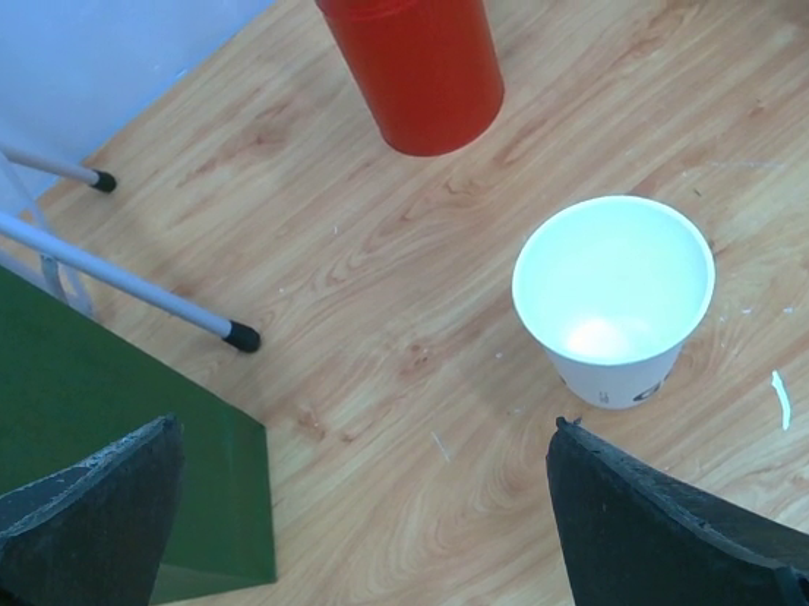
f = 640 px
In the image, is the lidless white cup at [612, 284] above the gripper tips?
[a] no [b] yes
b
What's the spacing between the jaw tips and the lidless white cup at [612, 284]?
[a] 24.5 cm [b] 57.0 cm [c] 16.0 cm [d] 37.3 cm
a
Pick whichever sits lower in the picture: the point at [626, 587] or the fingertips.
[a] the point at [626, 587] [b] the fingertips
a
